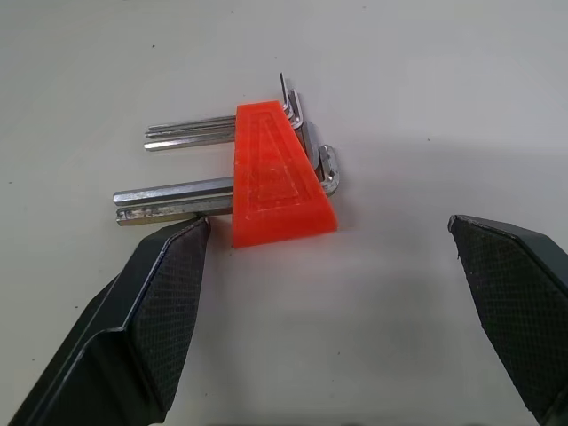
whether point (351,179) is farther from the viewer than point (486,325) Yes
What is the Euclidean distance between point (226,149) and point (351,179) in cm? 4.3 cm
depth of point (93,237)
Give it in cm. 10.3 cm
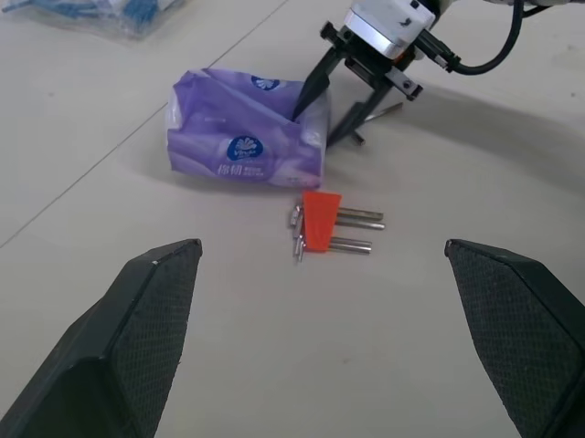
whether the purple tissue packet at pixel (239,138) is farther from the viewer than point (162,295) Yes
What is the Euclidean distance between the purple tissue packet at pixel (239,138) and point (346,226) in cm? 10.1 cm
depth of point (346,226)
Give it in cm. 26.1 cm
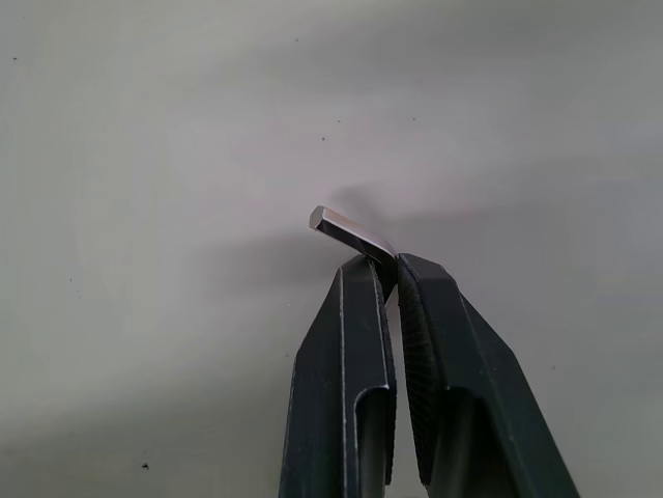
What is the Euclidean distance between the loose key at pixel (352,233) and point (422,85) in cm? 4.3 cm
depth of the loose key at pixel (352,233)
Give it in cm. 9.2 cm
